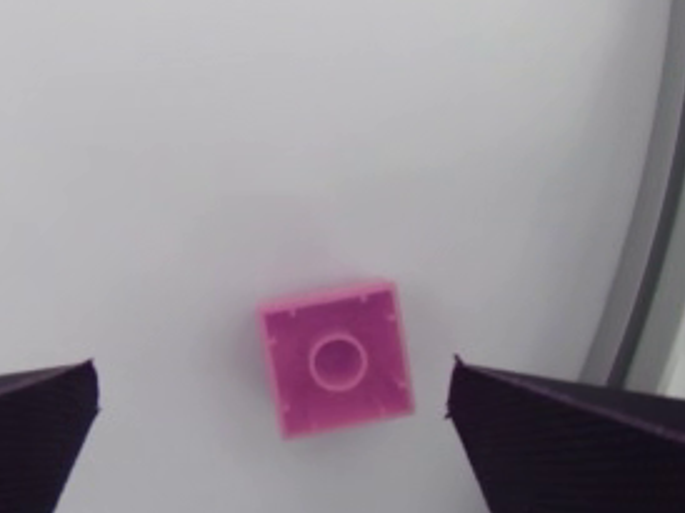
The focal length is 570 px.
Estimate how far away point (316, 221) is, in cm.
14.7
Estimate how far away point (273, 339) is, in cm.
12.8
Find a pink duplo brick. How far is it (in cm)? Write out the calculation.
Location: (331, 331)
Endpoints: (325, 290), (348, 423)
Span in pixels = √((348 - 325)² + (423 - 290)²) = 135 px
Actual span ≈ 3.3 cm
Depth = focal length · actual span / span in pixels = 570 · 3.3 / 135 = 13.9 cm
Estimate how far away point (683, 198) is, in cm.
12.0
